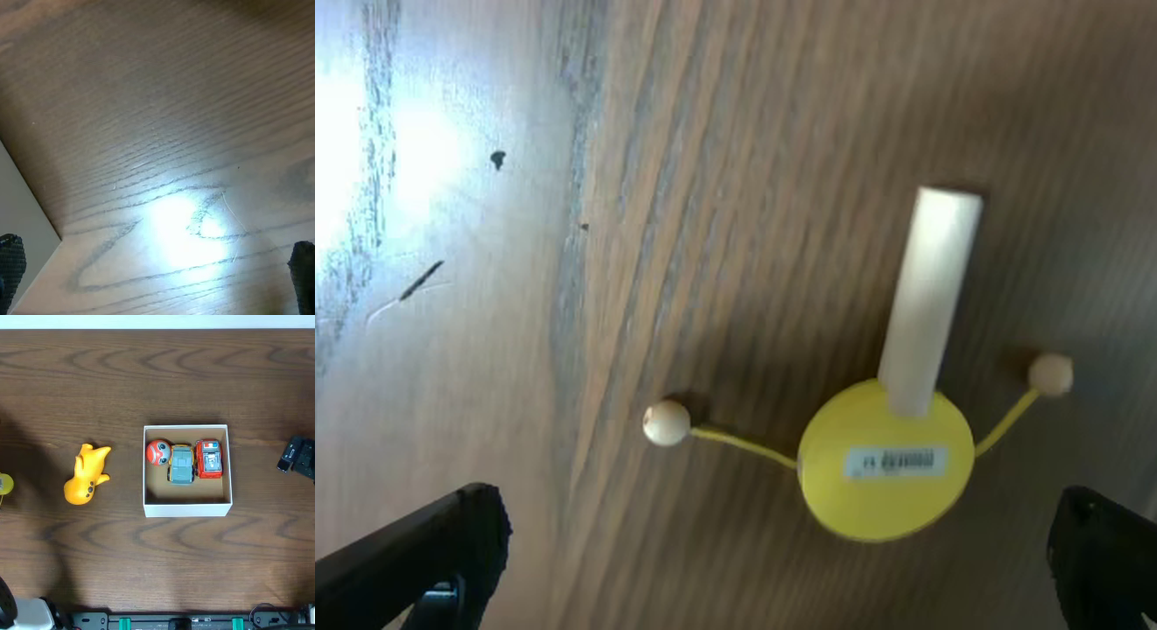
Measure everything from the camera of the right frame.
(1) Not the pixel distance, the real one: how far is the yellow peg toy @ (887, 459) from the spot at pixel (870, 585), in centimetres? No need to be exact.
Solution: Straight line: 5 cm.
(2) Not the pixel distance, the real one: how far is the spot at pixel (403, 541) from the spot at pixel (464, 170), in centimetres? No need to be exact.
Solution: Straight line: 8 cm.
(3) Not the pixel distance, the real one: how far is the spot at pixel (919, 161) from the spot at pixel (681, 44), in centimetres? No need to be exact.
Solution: Straight line: 6 cm.
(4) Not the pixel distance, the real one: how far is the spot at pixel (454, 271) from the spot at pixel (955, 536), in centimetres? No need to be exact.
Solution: Straight line: 16 cm.
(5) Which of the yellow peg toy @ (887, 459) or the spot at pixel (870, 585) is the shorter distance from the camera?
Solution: the yellow peg toy @ (887, 459)
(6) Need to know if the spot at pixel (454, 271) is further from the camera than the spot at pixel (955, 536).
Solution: no
